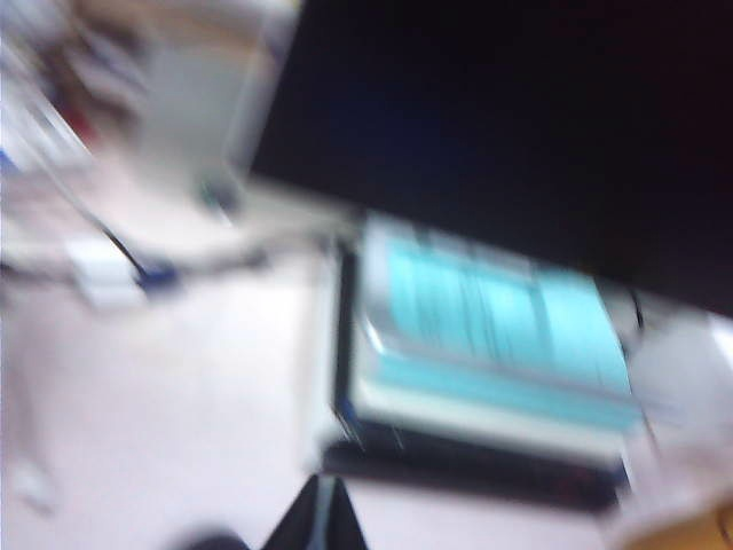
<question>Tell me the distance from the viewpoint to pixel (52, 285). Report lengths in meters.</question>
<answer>0.415 m, roughly.</answer>
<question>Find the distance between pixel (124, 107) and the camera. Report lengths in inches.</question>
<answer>I'd estimate 20.6 in.</answer>
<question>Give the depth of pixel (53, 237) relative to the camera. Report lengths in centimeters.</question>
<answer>The camera is 44.3 cm from pixel (53, 237).</answer>
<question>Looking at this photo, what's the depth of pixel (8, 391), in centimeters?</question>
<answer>Somewhere near 35.2 cm.</answer>
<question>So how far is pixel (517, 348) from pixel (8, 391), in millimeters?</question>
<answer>Close to 378 mm.</answer>
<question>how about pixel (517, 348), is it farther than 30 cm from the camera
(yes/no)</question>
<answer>Yes</answer>
